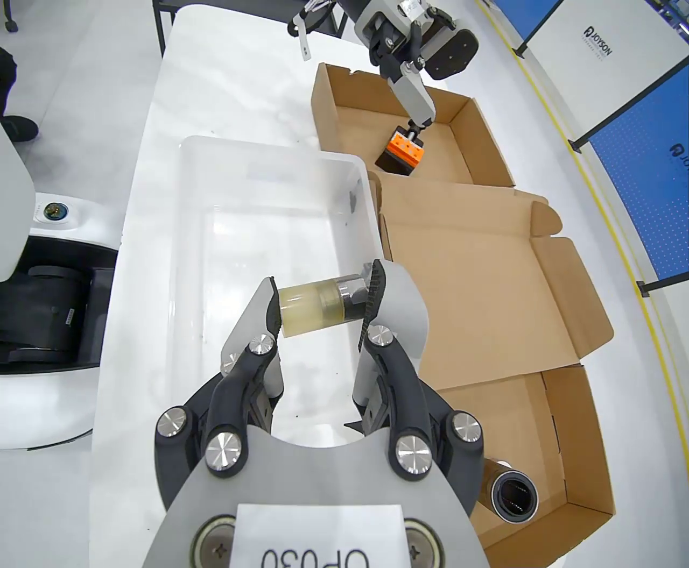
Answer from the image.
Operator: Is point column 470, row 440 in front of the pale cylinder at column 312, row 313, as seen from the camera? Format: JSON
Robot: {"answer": true}
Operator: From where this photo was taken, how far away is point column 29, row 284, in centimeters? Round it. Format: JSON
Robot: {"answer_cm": 55}
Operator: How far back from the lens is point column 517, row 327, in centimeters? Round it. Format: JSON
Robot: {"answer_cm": 34}
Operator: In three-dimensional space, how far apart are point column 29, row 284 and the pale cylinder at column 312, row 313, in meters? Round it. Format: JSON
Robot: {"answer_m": 0.78}
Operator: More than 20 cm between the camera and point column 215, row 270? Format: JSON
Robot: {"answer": true}
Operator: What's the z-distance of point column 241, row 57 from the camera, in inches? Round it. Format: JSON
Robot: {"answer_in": 17}
